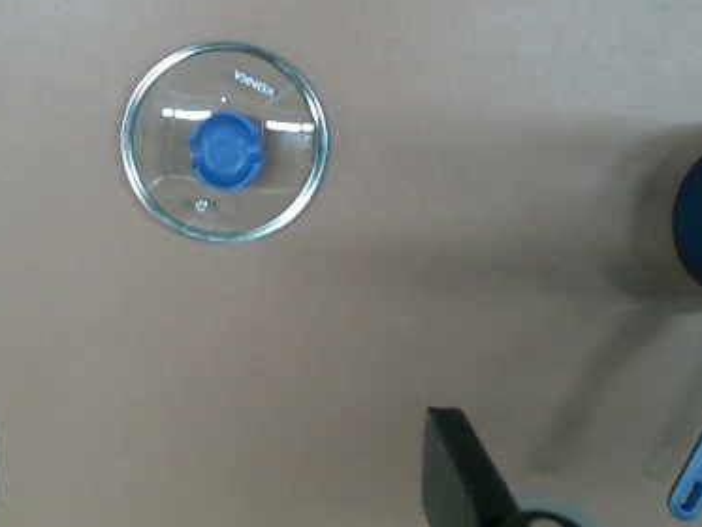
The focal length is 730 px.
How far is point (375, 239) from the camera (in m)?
0.644
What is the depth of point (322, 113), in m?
0.623
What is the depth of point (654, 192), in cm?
64.9
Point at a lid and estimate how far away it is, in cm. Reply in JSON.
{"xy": [224, 143], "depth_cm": 56.8}
